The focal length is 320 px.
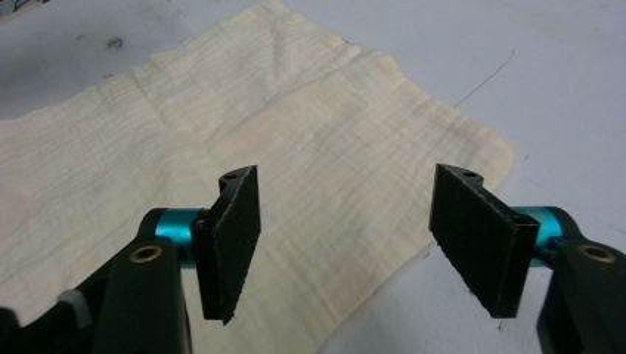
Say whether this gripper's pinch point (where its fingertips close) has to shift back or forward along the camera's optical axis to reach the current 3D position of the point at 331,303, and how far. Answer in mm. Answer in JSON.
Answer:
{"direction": "forward", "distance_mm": 42}

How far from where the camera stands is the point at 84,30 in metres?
0.351

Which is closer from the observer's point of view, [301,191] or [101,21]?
[301,191]

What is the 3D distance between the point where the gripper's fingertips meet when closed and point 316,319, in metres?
0.073

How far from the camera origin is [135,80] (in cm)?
28.3

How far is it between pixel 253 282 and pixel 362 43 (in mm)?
208

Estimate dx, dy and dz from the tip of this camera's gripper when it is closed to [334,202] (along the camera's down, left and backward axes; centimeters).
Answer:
(0.9, -0.4, -7.3)

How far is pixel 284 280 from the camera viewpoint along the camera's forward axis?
0.163 m

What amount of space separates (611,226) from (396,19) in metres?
0.217

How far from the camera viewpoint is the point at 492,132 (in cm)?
19.8

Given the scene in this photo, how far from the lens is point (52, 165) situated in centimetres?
23.6

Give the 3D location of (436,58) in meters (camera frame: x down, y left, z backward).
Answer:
(-0.091, -0.095, -0.244)

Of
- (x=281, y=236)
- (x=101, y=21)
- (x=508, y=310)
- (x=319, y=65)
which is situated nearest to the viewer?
(x=508, y=310)

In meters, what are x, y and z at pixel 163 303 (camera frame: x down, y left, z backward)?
(0.021, 0.025, -0.053)

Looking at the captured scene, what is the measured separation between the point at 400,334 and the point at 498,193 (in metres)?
0.093

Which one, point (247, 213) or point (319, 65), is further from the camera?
point (319, 65)

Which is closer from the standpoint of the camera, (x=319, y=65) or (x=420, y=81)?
(x=420, y=81)

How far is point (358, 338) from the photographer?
14.4 centimetres

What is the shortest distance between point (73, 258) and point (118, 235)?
2.8 cm

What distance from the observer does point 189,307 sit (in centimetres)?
16.2

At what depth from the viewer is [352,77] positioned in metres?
0.244

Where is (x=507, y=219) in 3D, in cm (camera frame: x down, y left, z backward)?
(0.9, -4.2, -6.9)

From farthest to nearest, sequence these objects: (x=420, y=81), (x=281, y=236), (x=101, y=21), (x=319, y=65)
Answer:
(x=101, y=21), (x=319, y=65), (x=420, y=81), (x=281, y=236)

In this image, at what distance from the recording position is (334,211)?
0.597 ft

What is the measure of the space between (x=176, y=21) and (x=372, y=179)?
0.282 metres

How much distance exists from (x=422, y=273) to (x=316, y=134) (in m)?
0.109

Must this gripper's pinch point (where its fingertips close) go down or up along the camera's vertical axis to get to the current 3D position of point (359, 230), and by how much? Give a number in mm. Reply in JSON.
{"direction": "down", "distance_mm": 23}
